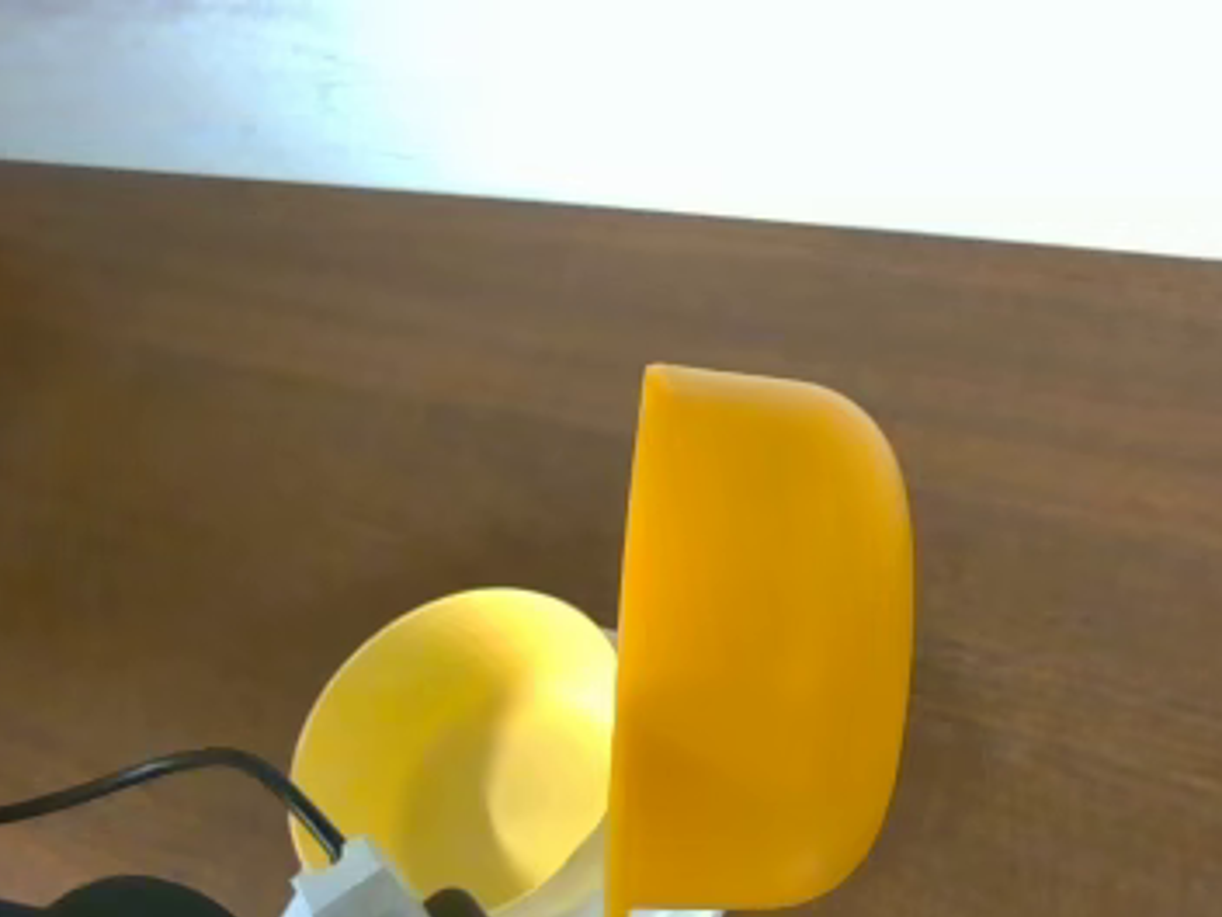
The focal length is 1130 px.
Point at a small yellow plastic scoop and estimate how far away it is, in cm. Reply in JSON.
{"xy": [765, 626], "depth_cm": 10.0}
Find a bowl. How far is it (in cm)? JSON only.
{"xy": [456, 741], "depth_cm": 41.5}
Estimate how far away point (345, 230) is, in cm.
69.8
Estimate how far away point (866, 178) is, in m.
0.535
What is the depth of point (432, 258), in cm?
65.4
